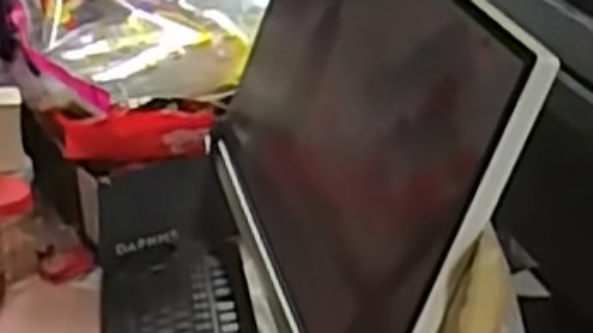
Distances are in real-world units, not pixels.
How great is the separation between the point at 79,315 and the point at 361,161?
37.0 centimetres

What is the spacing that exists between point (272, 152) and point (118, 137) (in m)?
0.161

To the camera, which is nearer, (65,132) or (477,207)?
(477,207)

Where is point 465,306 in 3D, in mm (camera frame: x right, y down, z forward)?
(111, 92, 722)

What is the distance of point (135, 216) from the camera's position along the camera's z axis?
119.5 cm

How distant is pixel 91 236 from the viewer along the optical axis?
120.0cm

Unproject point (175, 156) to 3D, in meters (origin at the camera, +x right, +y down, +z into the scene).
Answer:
(-0.126, -0.011, 1.163)

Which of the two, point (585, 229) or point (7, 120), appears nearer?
point (585, 229)

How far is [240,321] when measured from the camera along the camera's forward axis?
1.077 m

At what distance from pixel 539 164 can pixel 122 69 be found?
23.65 inches

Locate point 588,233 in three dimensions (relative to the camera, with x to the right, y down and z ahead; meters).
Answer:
(0.246, 0.056, 0.917)

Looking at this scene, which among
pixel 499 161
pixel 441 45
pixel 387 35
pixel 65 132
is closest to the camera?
pixel 499 161

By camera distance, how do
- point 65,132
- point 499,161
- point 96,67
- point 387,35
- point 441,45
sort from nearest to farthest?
point 499,161 < point 441,45 < point 387,35 < point 65,132 < point 96,67

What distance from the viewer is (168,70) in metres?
1.323

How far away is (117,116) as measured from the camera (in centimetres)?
116.5

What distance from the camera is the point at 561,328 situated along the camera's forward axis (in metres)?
1.002

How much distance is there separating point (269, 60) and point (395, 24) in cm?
43.7

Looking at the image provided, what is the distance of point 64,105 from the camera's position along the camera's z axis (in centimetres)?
124.5

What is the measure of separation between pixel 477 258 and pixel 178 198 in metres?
0.542

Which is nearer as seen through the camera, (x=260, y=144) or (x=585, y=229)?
(x=585, y=229)

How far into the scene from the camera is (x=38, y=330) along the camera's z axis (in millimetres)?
1126

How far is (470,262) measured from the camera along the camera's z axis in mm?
709

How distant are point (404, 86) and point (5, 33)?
0.573m
